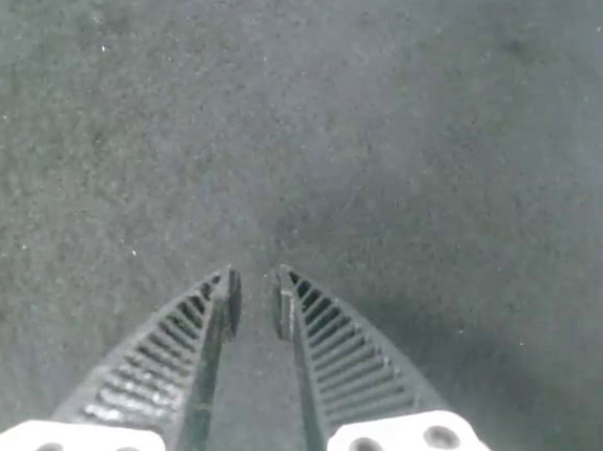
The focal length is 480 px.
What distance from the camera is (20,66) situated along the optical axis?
177 mm

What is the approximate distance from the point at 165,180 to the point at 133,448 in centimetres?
11.0

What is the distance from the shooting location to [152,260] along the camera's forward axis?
0.162 meters

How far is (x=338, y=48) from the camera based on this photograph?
0.177 metres

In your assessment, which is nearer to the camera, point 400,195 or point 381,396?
point 381,396

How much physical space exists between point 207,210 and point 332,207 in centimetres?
4.4

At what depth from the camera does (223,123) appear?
0.563 ft

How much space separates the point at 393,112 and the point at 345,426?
0.121 metres

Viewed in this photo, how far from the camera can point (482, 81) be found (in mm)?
175

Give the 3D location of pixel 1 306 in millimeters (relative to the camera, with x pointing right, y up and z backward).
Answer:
(-102, -28, -159)

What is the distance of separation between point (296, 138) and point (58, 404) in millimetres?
119

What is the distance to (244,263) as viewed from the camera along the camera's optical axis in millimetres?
162

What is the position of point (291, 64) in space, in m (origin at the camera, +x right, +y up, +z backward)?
(-0.004, 0.060, -0.176)

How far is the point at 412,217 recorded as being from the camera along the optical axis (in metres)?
0.165

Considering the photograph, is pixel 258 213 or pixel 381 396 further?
pixel 258 213

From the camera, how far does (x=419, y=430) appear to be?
78 millimetres

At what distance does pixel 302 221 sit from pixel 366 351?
74mm

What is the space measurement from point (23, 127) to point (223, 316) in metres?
0.116

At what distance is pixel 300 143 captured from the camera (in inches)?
6.70

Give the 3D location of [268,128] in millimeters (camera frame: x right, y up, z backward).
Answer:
(-12, 35, -171)
